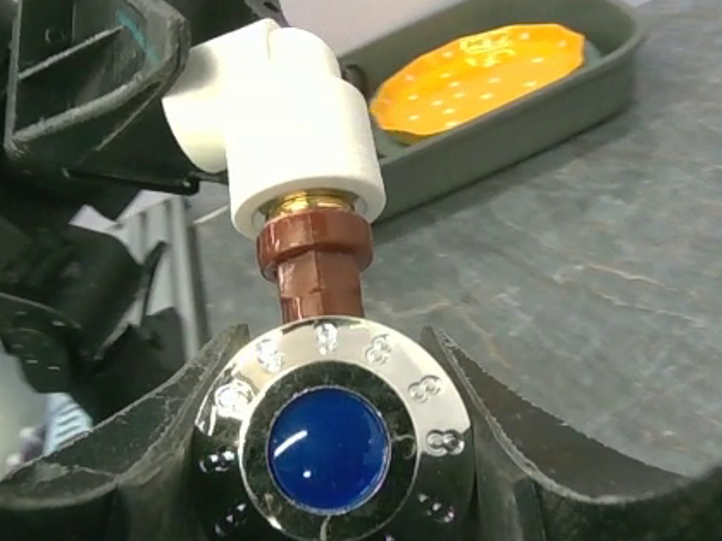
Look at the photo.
the spot at <398, 64> distance to camera = 701 mm
white elbow fitting (x, y) = <290, 118>
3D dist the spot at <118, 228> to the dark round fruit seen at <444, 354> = not in view
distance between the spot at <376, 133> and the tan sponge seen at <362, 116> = not in the image
the spot at <671, 355> depth (from camera) = 366 mm
